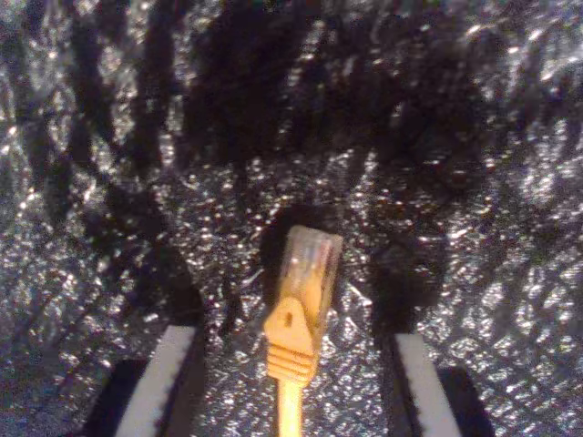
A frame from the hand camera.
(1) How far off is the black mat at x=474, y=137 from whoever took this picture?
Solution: 12.3 centimetres
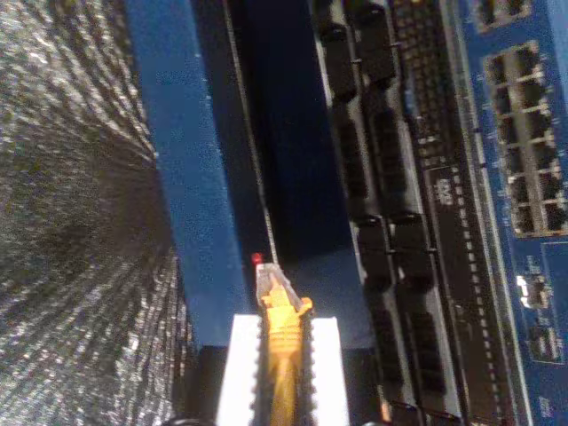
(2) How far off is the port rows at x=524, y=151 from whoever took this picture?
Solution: 25.0 centimetres
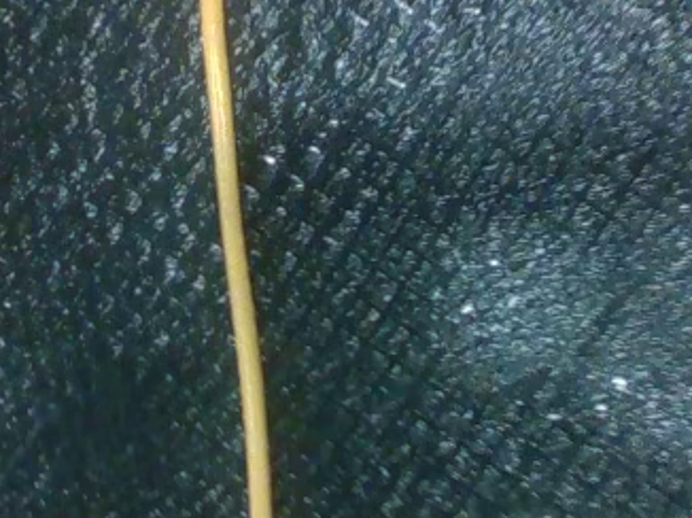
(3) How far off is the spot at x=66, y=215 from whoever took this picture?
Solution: 36.1 centimetres
